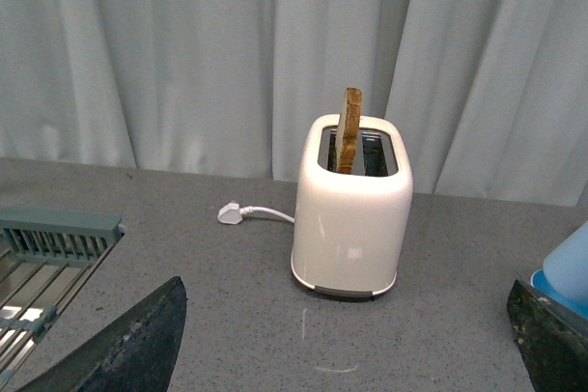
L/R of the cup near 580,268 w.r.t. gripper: right
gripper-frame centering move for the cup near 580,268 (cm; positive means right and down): (27.2, 17.4)
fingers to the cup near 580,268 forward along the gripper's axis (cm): 23.8
